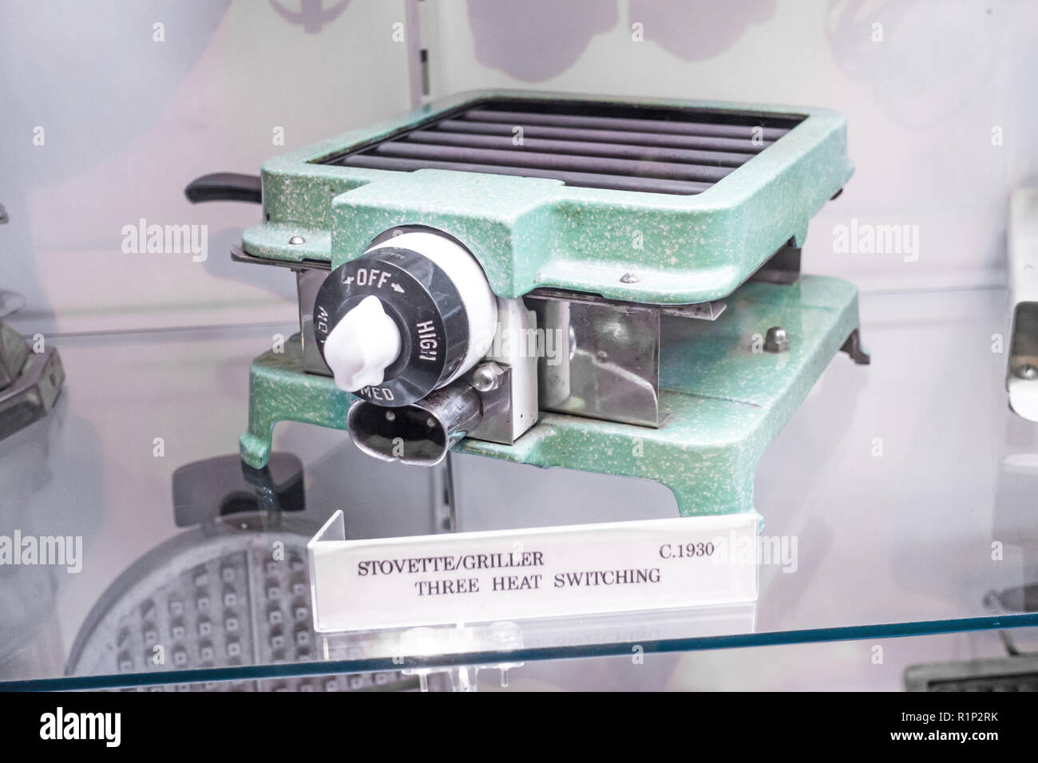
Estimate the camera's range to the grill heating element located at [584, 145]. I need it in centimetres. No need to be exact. 81 centimetres
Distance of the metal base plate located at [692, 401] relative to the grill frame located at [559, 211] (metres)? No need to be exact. 0.10 metres
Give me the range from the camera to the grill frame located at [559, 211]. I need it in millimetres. 721 millimetres
